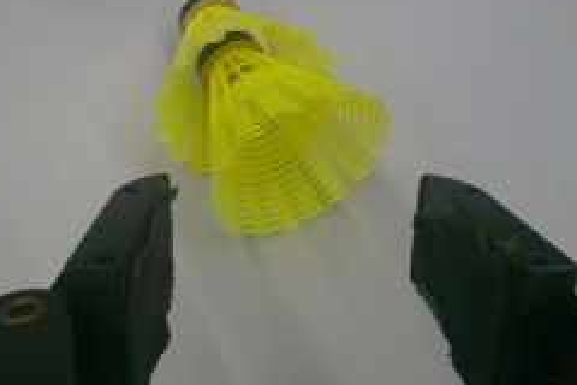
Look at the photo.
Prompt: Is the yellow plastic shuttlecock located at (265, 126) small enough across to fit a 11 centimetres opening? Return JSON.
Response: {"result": true}

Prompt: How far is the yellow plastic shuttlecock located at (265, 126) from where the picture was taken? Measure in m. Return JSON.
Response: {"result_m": 0.173}

